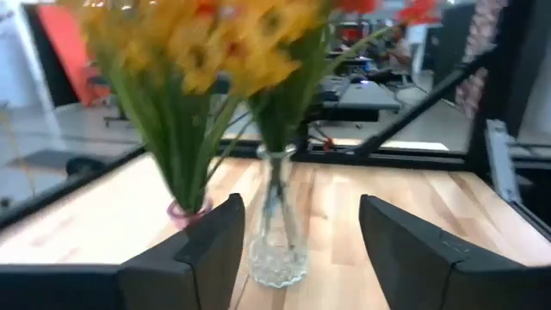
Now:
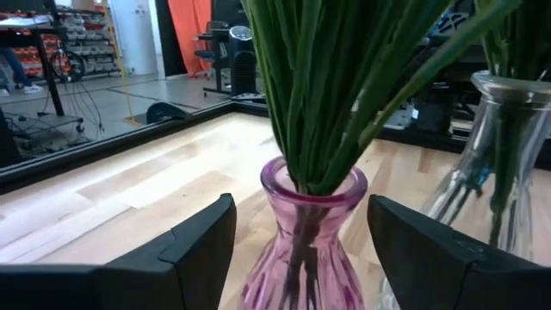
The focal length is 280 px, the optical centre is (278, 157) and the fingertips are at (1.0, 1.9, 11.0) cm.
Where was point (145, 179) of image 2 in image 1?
[83, 224]
